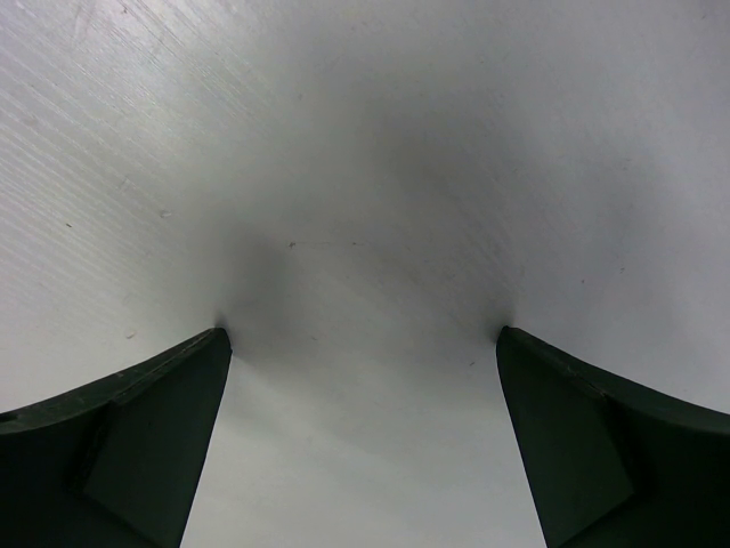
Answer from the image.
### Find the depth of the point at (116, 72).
0.101 m

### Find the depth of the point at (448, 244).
0.129 m

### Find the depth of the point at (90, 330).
0.149 m

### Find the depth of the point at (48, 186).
0.118 m

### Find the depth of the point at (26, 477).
0.062 m

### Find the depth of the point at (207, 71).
0.101 m

